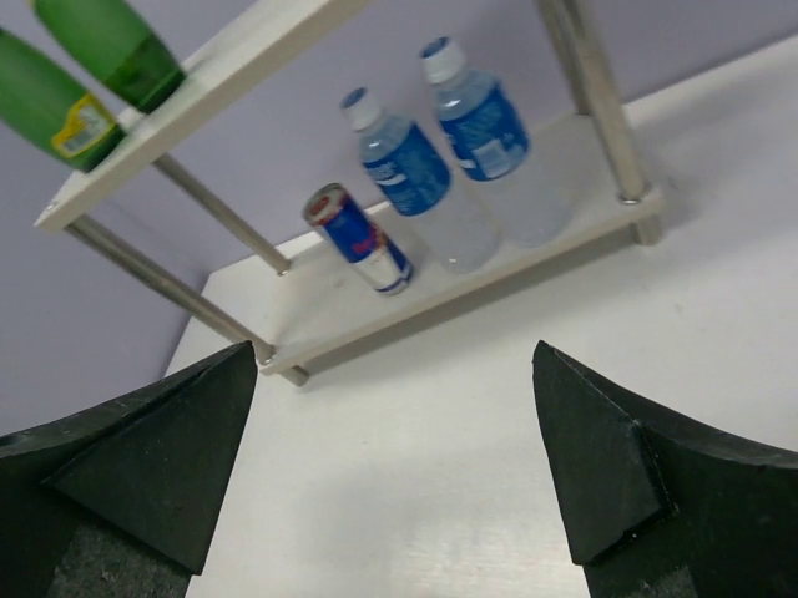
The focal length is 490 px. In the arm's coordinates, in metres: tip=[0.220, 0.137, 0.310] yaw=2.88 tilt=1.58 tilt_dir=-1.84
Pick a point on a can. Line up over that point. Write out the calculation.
Can: at (331, 211)
Going straight down, the gripper lands at: (640, 559)
Error right in the image ≈ -0.159 m
Error up in the image ≈ 0.289 m
Image right, in the arm's axes = (cos(yaw), sin(yaw)) = (cos(2.88), sin(2.88)) = (-0.966, 0.259)
Image up, in the arm's axes = (-sin(yaw), cos(yaw)) = (-0.259, -0.966)
Move = error right × image right + error up × image up = -0.159 × (-0.966, 0.259) + 0.289 × (-0.259, -0.966) = (0.079, -0.320) m
Target = tip + move = (0.220, 0.137) + (0.079, -0.320) = (0.299, -0.183) m
Length of the move = √(0.079² + (-0.320)²) = 0.330 m
Already lined up (within 0.02 m)? 0.330 ≥ 0.02, so no
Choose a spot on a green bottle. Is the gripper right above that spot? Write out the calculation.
Green bottle: at (45, 105)
Going straight down, the gripper lands at: (640, 559)
Error right in the image ≈ -0.286 m
Error up in the image ≈ 0.292 m
Image right, in the arm's axes = (cos(yaw), sin(yaw)) = (cos(2.88), sin(2.88)) = (-0.966, 0.259)
Image up, in the arm's axes = (-sin(yaw), cos(yaw)) = (-0.259, -0.966)
Move = error right × image right + error up × image up = -0.286 × (-0.966, 0.259) + 0.292 × (-0.259, -0.966) = (0.201, -0.356) m
Target = tip + move = (0.220, 0.137) + (0.201, -0.356) = (0.421, -0.219) m
Length of the move = √(0.201² + (-0.356)²) = 0.409 m
Lined up (within 0.02 m)? 0.409 ≥ 0.02, so no
